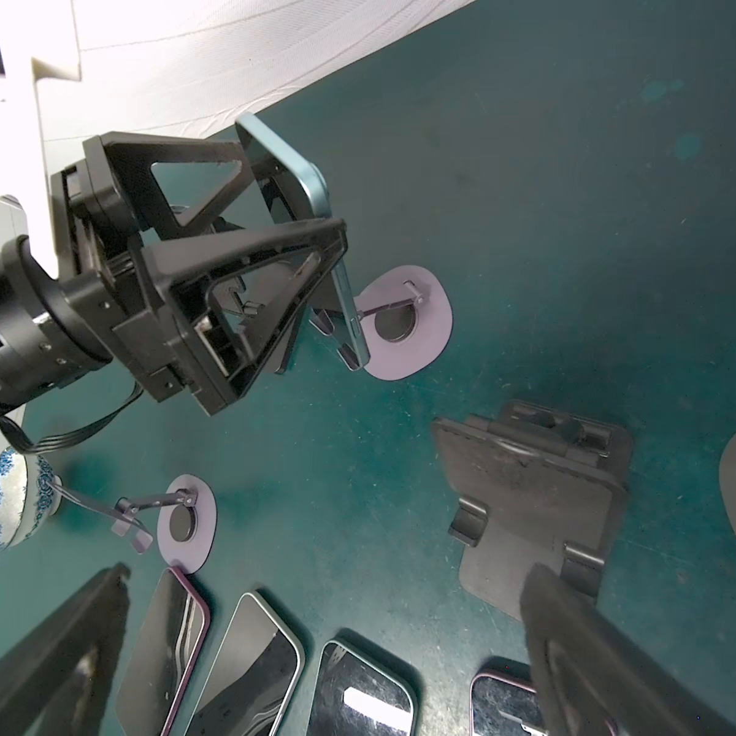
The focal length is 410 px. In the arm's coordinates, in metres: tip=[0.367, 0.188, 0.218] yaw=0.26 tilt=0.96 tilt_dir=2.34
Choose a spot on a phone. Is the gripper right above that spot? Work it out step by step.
Phone: pixel (256, 670)
Where the gripper would land: (503, 536)
Offset right in the picture ≈ -0.198 m
Offset up in the picture ≈ -0.097 m
Picture right, in the arm's axes = (cos(yaw), sin(yaw)) = (cos(0.26), sin(0.26)) = (0.966, 0.257)
Picture up, in the arm's axes = (-sin(yaw), cos(yaw)) = (-0.257, 0.966)
Move = offset right · picture right + offset up · picture up = -0.198 · (0.966, 0.257) + (-0.097) · (-0.257, 0.966) = (-0.166, -0.145) m
Target = tip + move = (0.367, 0.188) + (-0.166, -0.145) = (0.201, 0.043) m
Length of the move = √((-0.166)² + (-0.145)²) = 0.220 m
Lined up (within 0.02 m)? 0.220 ≥ 0.02, so no
